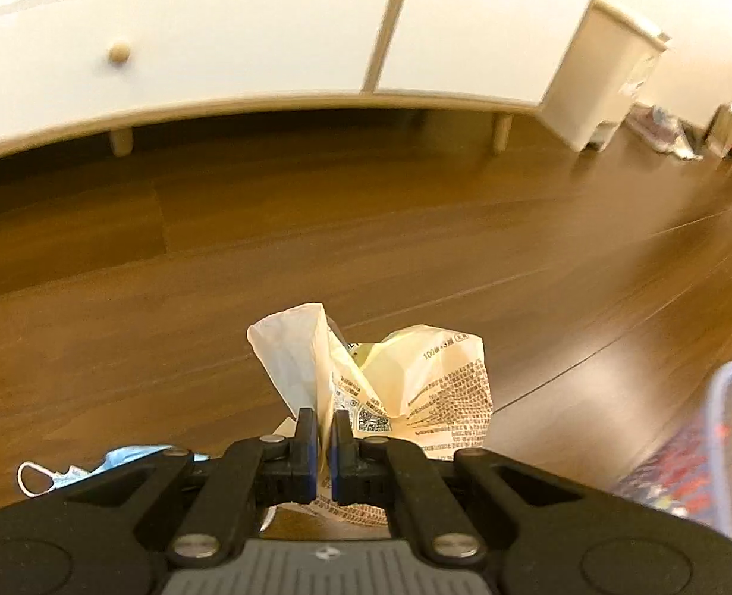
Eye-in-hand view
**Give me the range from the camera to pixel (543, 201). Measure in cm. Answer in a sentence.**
Relative to the camera, pixel (543, 201) sits at a depth of 68.1 cm.

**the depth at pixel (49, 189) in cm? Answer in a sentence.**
In camera coordinates, pixel (49, 189) has a depth of 44.6 cm.

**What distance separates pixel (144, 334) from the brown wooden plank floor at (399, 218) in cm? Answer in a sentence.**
The vector from pixel (144, 334) to the brown wooden plank floor at (399, 218) has a length of 32.6 cm.

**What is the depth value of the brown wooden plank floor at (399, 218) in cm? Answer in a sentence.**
The z-distance from the camera to the brown wooden plank floor at (399, 218) is 54.7 cm.

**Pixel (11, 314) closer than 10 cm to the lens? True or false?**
False.

